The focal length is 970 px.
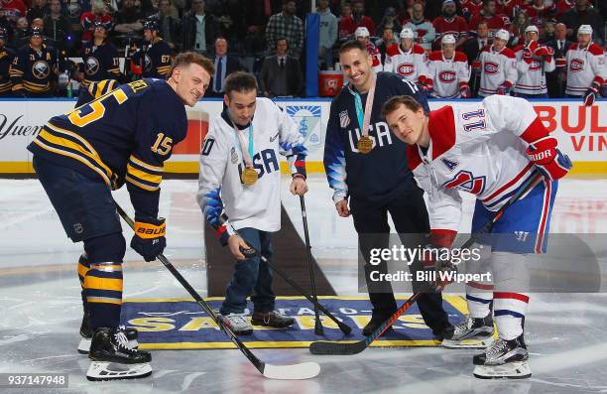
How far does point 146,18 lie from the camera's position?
1404cm

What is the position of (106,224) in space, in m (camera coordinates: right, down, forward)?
(-0.91, 0.13, 4.50)

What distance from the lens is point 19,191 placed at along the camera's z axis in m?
10.6

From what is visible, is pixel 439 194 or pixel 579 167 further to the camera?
pixel 579 167

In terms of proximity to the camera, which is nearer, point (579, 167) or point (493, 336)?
point (493, 336)

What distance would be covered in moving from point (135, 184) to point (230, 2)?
10.4m

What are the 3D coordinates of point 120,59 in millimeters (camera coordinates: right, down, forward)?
(-2470, -1861, 13109)

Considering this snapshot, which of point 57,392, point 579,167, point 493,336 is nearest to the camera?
point 57,392

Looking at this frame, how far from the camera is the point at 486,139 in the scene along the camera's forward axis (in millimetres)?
4438

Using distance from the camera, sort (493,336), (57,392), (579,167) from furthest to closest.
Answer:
(579,167) > (493,336) > (57,392)

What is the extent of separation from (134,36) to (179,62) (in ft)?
30.4

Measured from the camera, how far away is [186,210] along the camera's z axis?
9281 mm

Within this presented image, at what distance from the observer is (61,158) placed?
14.9 ft

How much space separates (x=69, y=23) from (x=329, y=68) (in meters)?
3.75

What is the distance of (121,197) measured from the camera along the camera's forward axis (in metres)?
9.93

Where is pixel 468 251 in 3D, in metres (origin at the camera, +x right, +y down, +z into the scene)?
(0.82, 0.27, 4.82)

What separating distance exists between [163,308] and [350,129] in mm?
1569

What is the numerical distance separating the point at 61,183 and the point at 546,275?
11.4 feet

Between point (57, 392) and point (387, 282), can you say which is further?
point (387, 282)

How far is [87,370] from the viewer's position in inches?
179

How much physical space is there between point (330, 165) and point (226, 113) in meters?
0.65

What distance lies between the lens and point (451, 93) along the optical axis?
42.7 ft

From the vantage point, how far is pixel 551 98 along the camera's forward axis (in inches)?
480
